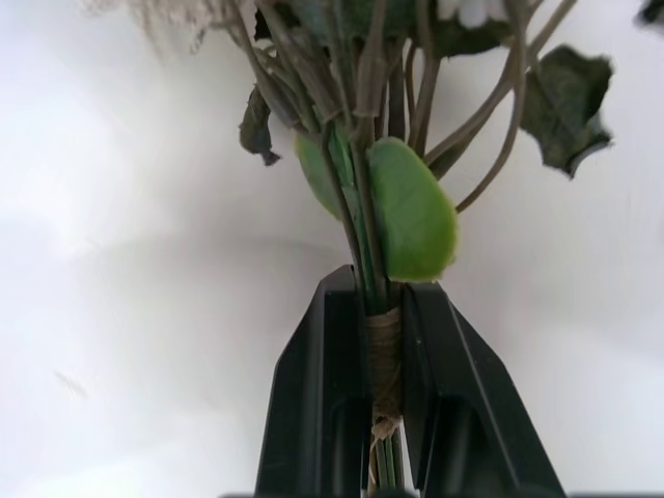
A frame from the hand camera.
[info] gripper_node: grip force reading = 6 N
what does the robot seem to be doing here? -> gripping a bouquet
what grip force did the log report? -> the log reported a grip force of 6 N.
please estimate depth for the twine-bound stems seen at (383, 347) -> 0.082 m
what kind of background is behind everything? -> it's a plain white surface.
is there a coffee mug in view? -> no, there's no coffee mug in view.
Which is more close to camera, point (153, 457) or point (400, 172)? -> point (400, 172)
